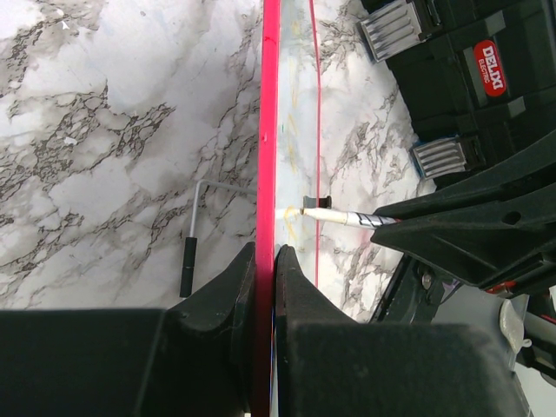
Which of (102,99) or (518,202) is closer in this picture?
(518,202)

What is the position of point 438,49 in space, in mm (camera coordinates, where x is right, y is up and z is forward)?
(217, 225, 463)

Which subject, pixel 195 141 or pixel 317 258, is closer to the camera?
pixel 195 141

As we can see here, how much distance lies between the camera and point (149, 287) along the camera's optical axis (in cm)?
28.2

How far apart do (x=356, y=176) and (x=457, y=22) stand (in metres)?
0.24

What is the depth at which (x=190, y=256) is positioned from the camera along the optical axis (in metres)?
0.30

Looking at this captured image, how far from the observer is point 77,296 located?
0.25 m

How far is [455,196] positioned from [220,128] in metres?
0.22

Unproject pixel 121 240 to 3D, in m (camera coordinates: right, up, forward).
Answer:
(-0.126, -0.022, 0.269)

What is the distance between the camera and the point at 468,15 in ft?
1.42

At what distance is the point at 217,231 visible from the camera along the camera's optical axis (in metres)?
0.33

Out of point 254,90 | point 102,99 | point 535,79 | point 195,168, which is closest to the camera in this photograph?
point 102,99

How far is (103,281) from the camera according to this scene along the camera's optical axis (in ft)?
0.85

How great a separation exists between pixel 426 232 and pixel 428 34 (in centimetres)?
37.3

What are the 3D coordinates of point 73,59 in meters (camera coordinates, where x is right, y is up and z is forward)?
(-0.155, 0.115, 0.253)

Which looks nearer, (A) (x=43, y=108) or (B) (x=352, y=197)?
(A) (x=43, y=108)

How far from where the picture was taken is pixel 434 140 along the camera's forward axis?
563mm

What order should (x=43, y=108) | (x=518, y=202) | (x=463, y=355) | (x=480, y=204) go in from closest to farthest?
(x=463, y=355), (x=518, y=202), (x=480, y=204), (x=43, y=108)

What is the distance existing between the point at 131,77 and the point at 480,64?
0.45 m

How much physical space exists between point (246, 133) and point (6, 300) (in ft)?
0.79

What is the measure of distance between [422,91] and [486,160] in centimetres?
14.8

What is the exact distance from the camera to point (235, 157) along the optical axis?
0.35 meters

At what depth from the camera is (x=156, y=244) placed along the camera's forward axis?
11.33 inches
